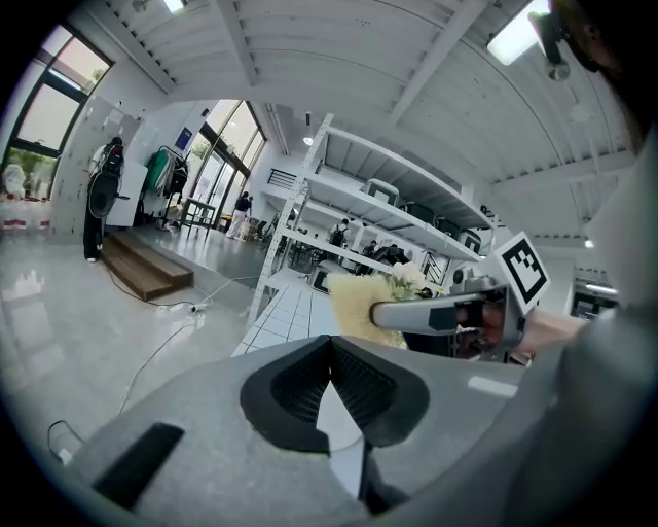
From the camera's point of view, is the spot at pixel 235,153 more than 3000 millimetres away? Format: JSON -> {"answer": true}
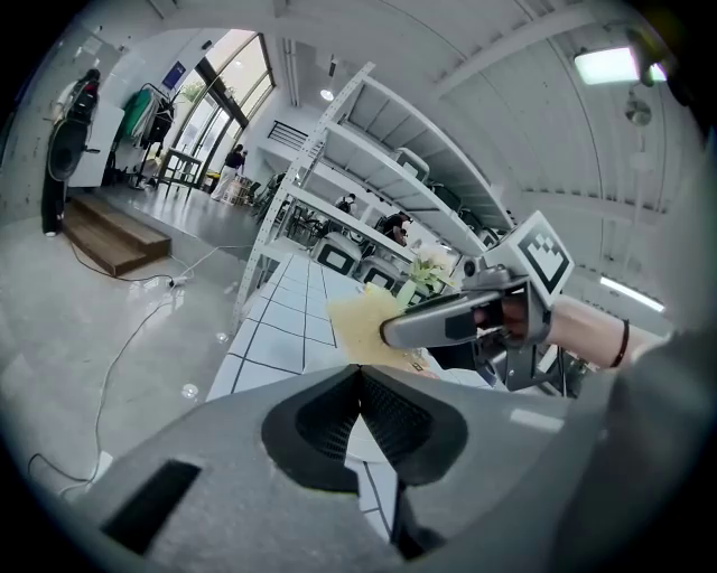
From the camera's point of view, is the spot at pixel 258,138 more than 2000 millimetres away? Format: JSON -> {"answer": true}
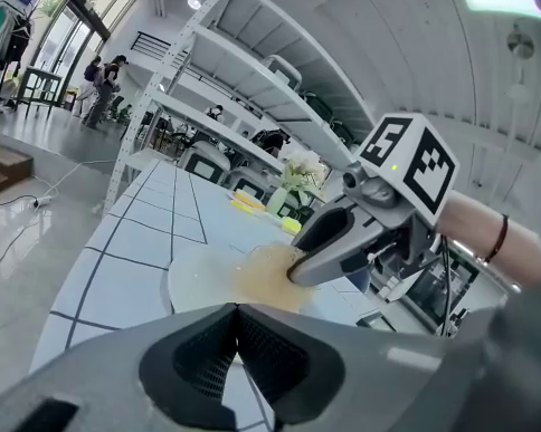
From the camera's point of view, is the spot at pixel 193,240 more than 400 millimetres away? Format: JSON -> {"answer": false}
